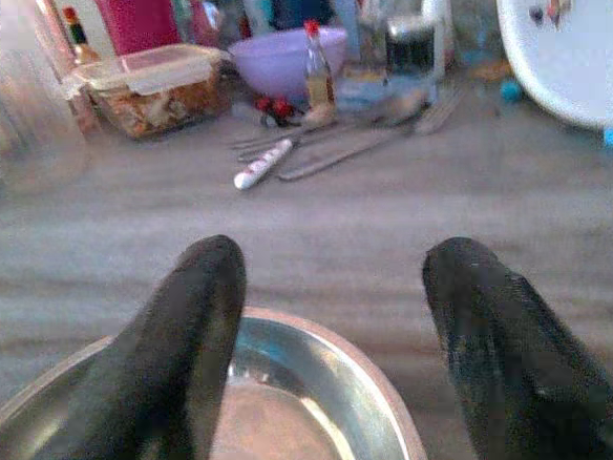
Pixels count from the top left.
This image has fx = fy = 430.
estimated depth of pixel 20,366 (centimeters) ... 19
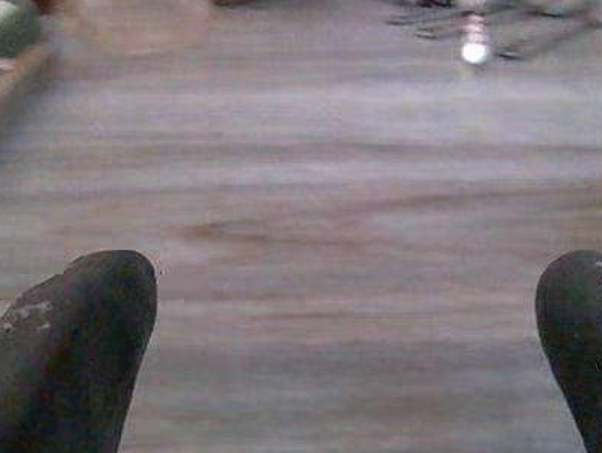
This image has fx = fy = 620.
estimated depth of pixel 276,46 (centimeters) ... 40
